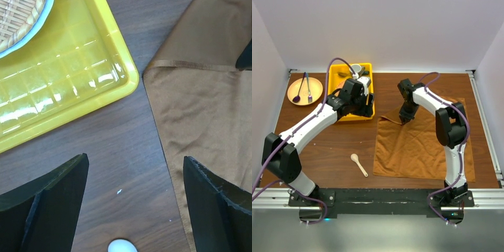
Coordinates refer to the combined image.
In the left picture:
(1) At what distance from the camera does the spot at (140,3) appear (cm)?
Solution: 29.0 centimetres.
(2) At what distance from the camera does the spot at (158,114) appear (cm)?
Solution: 30.8 centimetres.
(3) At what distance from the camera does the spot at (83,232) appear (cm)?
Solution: 31.7 centimetres.
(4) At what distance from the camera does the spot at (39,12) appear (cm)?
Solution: 23.9 centimetres.
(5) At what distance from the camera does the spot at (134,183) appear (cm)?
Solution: 31.6 centimetres.
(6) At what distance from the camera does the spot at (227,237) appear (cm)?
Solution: 6.8 centimetres.
